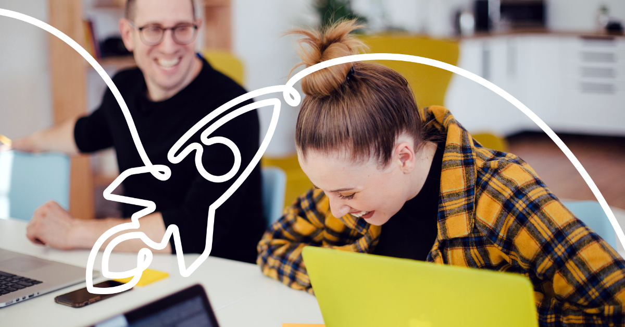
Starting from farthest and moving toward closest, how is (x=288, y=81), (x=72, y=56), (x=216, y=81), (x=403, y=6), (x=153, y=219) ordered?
(x=403, y=6) > (x=72, y=56) > (x=216, y=81) > (x=153, y=219) > (x=288, y=81)

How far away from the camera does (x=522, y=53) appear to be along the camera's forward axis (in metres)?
6.06

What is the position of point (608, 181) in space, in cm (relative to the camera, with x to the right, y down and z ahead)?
(243, 15, 465)

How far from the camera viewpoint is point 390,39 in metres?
3.49

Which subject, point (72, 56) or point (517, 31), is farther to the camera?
point (517, 31)

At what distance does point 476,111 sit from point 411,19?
1.26 metres

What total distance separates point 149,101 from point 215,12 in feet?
7.95

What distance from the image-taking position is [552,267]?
909 mm

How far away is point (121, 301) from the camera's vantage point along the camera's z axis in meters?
1.10

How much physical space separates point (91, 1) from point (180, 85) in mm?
2044

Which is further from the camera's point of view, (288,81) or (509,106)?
(509,106)

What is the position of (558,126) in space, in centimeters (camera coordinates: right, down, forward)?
(270, -40, 622)

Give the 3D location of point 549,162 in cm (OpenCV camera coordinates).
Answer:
(222, -1, 532)

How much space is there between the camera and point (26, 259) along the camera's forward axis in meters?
1.32

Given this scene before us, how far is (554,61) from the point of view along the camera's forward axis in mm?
6074

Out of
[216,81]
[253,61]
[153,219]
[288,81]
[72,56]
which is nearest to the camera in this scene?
[288,81]

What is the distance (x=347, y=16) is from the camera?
369cm

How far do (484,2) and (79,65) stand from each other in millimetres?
4753

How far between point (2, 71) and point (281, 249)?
2.55 meters

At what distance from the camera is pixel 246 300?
1119 mm

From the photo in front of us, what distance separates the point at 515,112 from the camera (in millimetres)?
6258

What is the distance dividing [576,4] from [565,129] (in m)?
1.50

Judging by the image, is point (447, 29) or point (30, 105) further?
point (447, 29)
